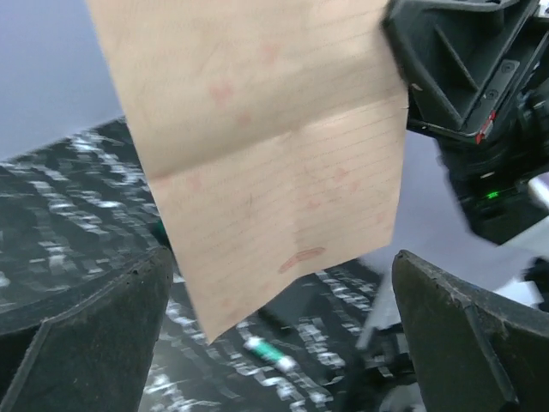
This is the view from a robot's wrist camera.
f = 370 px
> How far are the gripper fingertips from the pale sheet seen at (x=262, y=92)? Use cm. Digits only.
7
